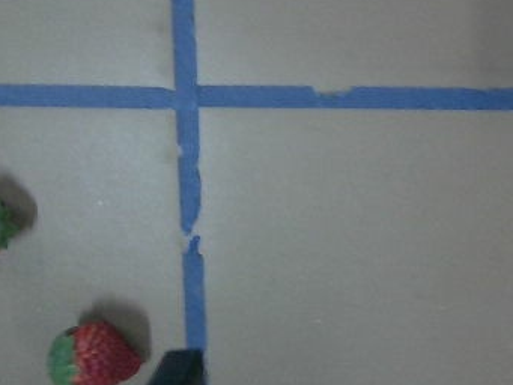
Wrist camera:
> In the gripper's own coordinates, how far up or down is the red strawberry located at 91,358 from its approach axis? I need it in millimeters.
64 down
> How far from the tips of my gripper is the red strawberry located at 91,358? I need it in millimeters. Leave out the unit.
200
